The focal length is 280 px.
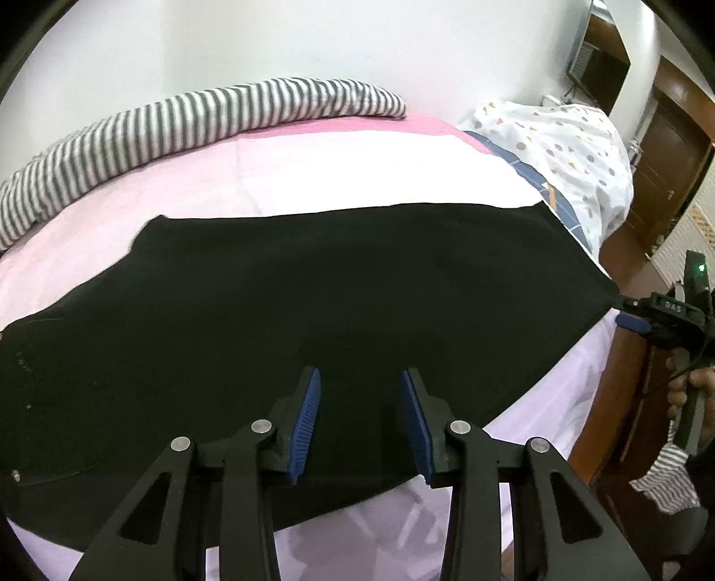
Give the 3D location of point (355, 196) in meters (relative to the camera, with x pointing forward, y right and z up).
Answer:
(0.281, -0.005, 0.112)

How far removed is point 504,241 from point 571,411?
7.60 inches

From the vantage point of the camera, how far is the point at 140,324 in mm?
139

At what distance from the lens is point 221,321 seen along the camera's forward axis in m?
0.158

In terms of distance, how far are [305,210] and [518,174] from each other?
0.616m

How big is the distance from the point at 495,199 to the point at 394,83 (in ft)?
1.453

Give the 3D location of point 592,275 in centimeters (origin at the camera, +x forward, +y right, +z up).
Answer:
(28.6, 32.9, 3.7)

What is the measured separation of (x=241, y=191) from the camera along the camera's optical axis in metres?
0.258

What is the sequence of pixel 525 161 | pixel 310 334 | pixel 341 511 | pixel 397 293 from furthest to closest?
pixel 525 161 > pixel 397 293 > pixel 310 334 > pixel 341 511

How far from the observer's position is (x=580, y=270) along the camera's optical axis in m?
0.283

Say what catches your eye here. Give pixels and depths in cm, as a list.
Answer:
- bed [340, 174]: 30.4 cm
- black pants [340, 313]: 17.8 cm

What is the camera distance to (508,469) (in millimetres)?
62

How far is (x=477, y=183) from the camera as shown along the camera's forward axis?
37.0cm

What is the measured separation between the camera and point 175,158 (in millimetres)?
290

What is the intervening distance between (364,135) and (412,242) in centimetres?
28.4

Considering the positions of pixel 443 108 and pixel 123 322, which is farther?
pixel 443 108

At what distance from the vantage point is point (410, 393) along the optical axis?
0.100 m

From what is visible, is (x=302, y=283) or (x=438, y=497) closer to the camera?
(x=438, y=497)
